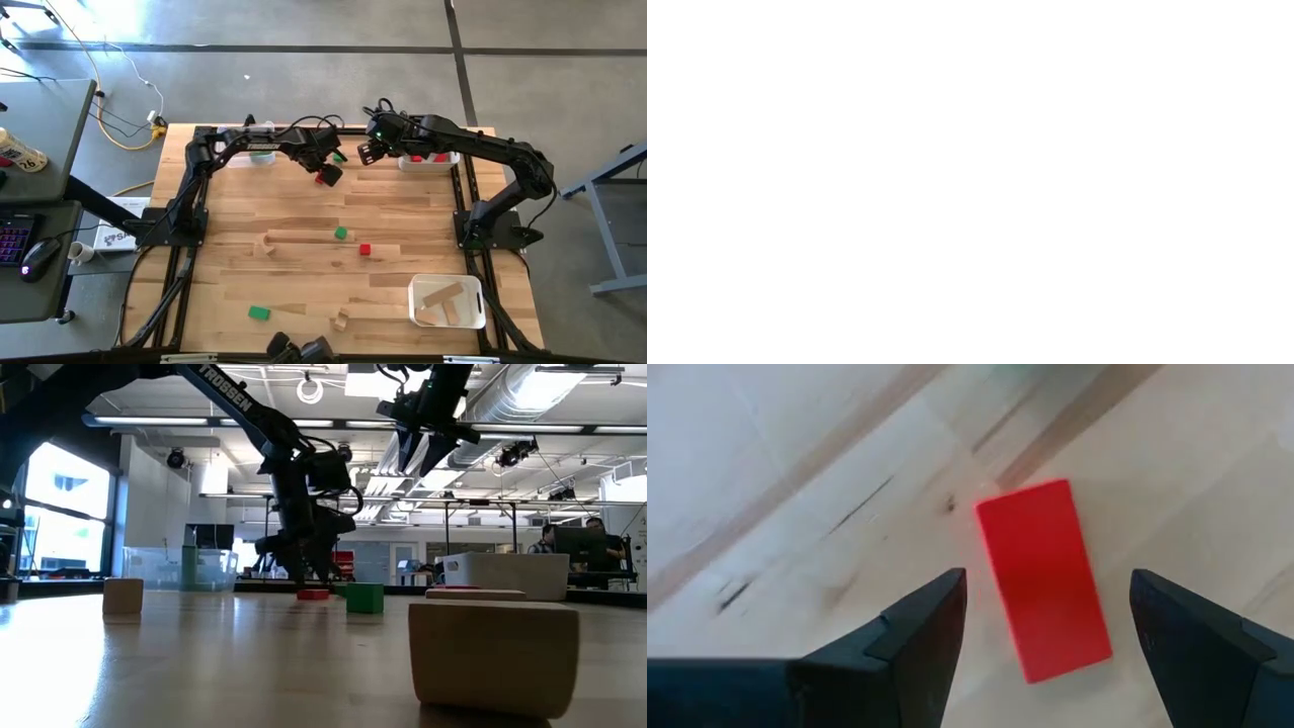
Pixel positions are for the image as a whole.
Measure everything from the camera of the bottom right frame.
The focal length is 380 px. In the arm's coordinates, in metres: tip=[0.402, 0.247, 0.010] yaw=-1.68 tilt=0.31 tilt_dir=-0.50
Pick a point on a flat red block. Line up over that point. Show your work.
Flat red block: pixel (1043, 580)
Going straight down, the gripper lands at: (1048, 581)
Error right in the image ~ -0.001 m
Error up in the image ~ 0.000 m
Image right, in the arm's axes = (cos(yaw), sin(yaw)) = (cos(-1.68), sin(-1.68)) = (-0.109, -0.994)
Image up, in the arm's axes = (-sin(yaw), cos(yaw)) = (0.994, -0.109)
Move = error right * image right + error up * image up = -0.001 * (-0.109, -0.994) + 0.000 * (0.994, -0.109) = (0.000, 0.001) m
Goal = tip + move = (0.402, 0.247) + (0.000, 0.001) = (0.402, 0.248) m
Length of the move = sqrt(0.000**2 + 0.001**2) = 0.001 m
Lined up before the move (within 0.02 m)? 0.001 < 0.02, so yes
